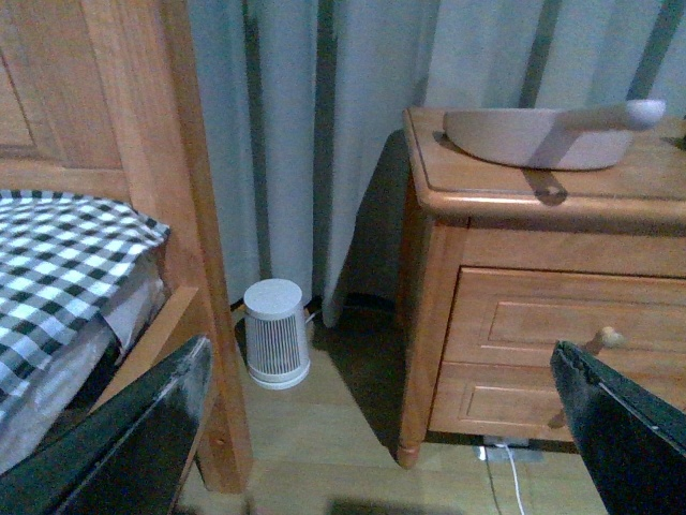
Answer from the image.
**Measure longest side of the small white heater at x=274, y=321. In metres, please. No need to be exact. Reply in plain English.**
In real life, the small white heater at x=274, y=321 is about 0.22 metres long.

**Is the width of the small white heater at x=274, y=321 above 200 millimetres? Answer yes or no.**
No.

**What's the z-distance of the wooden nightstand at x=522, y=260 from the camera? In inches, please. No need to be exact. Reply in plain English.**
In this image, the depth of the wooden nightstand at x=522, y=260 is roughly 18 inches.

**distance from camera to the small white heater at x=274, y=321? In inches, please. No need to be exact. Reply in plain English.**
From the viewpoint of this photo, the small white heater at x=274, y=321 is 30 inches away.

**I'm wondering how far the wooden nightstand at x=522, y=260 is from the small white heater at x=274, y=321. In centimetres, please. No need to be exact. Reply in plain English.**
Measured point to point, the small white heater at x=274, y=321 and the wooden nightstand at x=522, y=260 are 45 centimetres apart.

